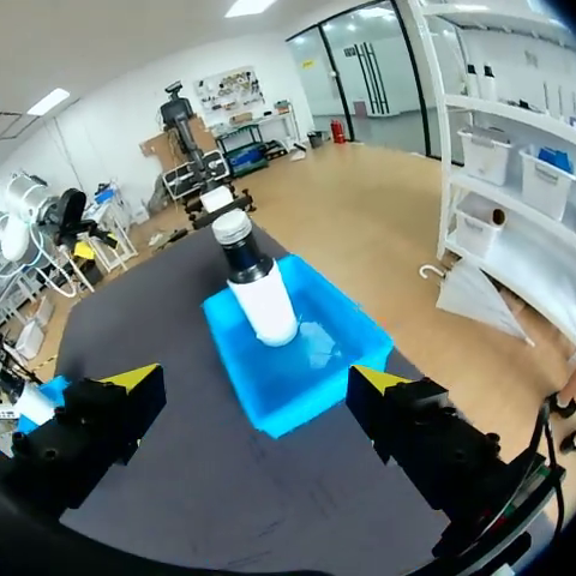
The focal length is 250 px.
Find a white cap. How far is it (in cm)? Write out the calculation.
Position in the image: (231, 227)
Endpoints: (215, 236), (249, 219)
Apparent span = √((249 − 215)² + (236 − 219)²) = 38 px
Real span ≈ 4.2 cm
Distance = focal length × real span / apparent span = 250 × 4.2 / 38 = 27.6 cm
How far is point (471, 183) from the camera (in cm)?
84.4
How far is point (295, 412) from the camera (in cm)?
23.4
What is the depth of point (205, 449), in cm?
27.6
